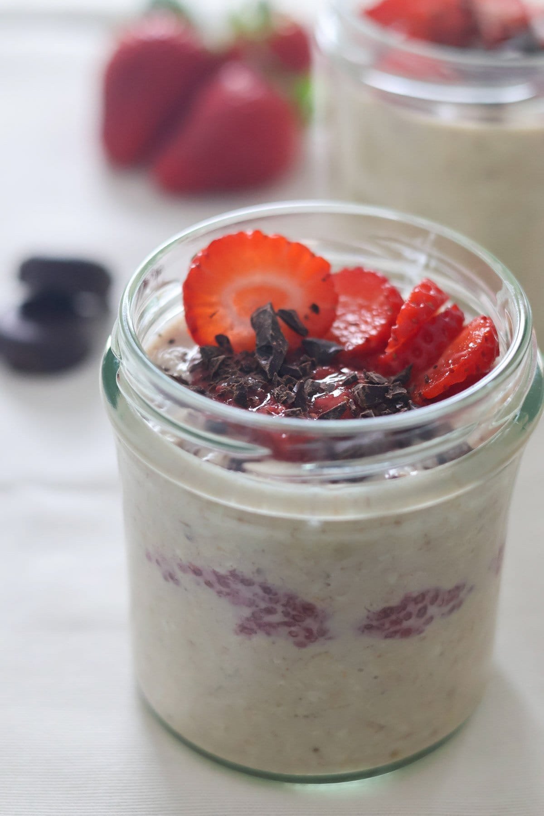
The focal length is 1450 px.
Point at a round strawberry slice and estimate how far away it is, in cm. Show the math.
Pixel: (255, 287)
Opposite edges: (183, 293), (332, 282)
Apparent span = √((332 − 183)² + (293 − 282)²) = 149 px
True span ≈ 2.8 cm
Depth = focal length × true span / apparent span = 1450 × 2.8 / 149 = 27.2 cm
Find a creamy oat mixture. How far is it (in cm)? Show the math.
Pixel: (308, 605)
Opposite edges: (132, 573), (491, 635)
Apparent span = √((491 − 132)² + (635 − 573)²) = 364 px
True span ≈ 6.3 cm
Depth = focal length × true span / apparent span = 1450 × 6.3 / 364 = 25.1 cm
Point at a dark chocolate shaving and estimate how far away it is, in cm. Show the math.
Pixel: (268, 339)
Opposite edges: (263, 306), (272, 377)
Apparent span = √((272 − 263)² + (377 − 306)²) = 72 px
True span ≈ 1.3 cm
Depth = focal length × true span / apparent span = 1450 × 1.3 / 72 = 26.2 cm
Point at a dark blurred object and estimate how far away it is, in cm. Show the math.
Pixel: (65, 276)
Opposite edges: (19, 271), (110, 280)
Apparent span = √((110 − 19)² + (280 − 271)²) = 91 px
True span ≈ 2.5 cm
Depth = focal length × true span / apparent span = 1450 × 2.5 / 91 = 39.8 cm
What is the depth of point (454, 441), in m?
0.24
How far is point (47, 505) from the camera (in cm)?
33.8
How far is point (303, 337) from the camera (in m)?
0.27
